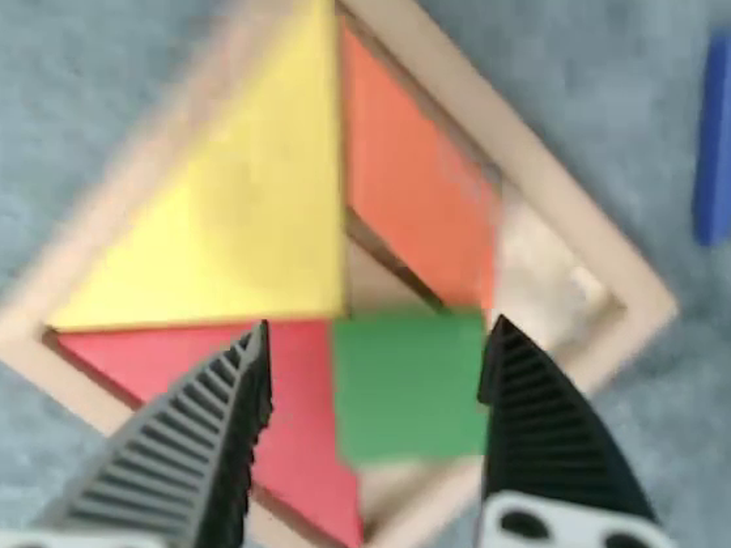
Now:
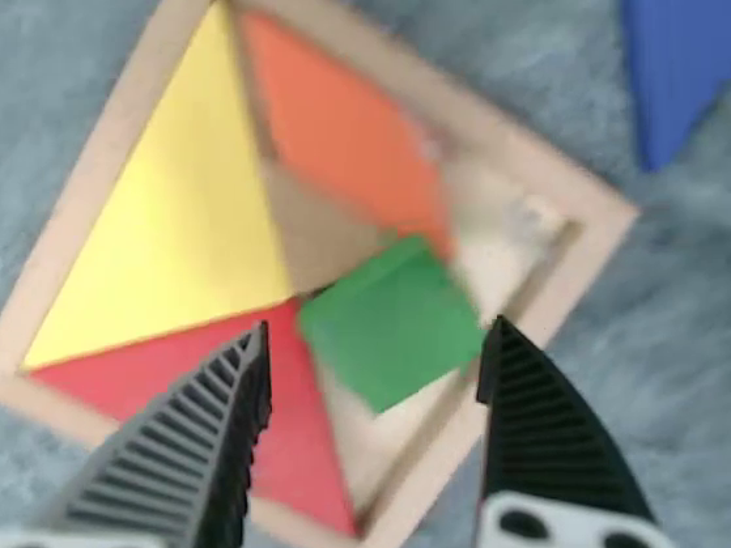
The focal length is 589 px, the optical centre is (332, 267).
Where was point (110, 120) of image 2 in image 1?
[185, 94]
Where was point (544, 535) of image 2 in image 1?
on the gripper
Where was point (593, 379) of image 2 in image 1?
hidden
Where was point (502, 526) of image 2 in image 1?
on the gripper
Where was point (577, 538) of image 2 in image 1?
on the gripper
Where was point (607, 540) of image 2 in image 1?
on the gripper
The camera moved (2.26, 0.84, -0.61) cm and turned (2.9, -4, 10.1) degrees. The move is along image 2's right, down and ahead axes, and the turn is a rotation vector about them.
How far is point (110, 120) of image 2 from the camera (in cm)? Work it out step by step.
Same point in image 1: (185, 94)
Lens distortion: small
Corrected for the turn = (185, 94) rotated by (-2.9, 4, -10.1) degrees = (205, 152)
Parallax in x = 205 - 110 = 95 px
Pixels from centre = 205 - 332 = -127 px
Depth = (focal length · move right - pixels from centre · move ahead) / parallax = (589 · 2.26 - (-127) · (-0.61)) / 95 = (1331.14 - 77.47) / 95 = 1253.67 / 95 = 13.2 cm
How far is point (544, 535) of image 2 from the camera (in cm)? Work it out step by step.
Same point in image 1: it moves with the camera, so can't triangulate
Depth by eye ≈ 7.4 cm
